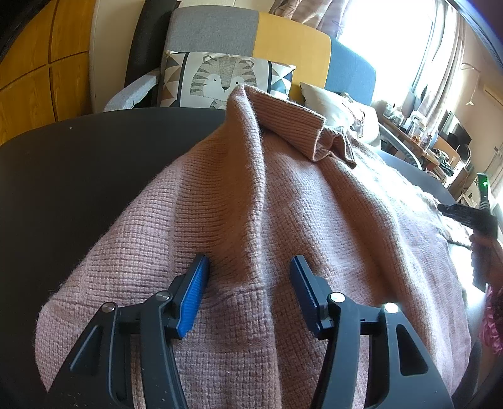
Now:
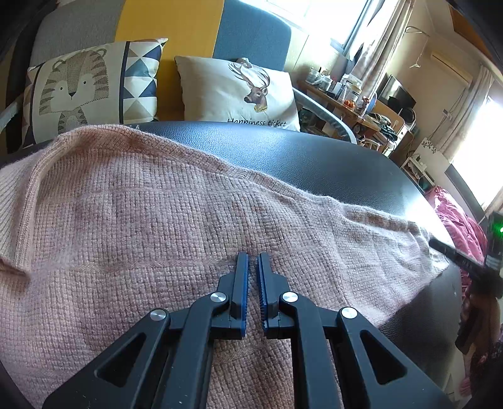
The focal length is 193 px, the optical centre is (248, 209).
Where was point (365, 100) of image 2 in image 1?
[429, 136]
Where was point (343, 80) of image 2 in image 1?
[412, 117]
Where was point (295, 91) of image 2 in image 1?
[379, 125]
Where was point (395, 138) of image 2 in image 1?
[451, 174]
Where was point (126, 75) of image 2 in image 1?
[272, 88]
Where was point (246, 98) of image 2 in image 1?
[351, 127]
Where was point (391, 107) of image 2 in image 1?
[450, 143]
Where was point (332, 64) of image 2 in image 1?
[403, 101]
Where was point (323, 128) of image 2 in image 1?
hidden
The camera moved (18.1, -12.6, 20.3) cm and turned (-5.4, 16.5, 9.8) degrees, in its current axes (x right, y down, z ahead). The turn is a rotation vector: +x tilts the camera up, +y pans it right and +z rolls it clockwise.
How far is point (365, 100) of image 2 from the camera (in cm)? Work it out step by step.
In image 1: (429, 136)
Lens distortion: too large to triangulate
Depth ≈ 92.2 cm
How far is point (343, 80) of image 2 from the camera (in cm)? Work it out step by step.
In image 1: (412, 117)
Lens distortion: too large to triangulate
Depth ≈ 108.2 cm
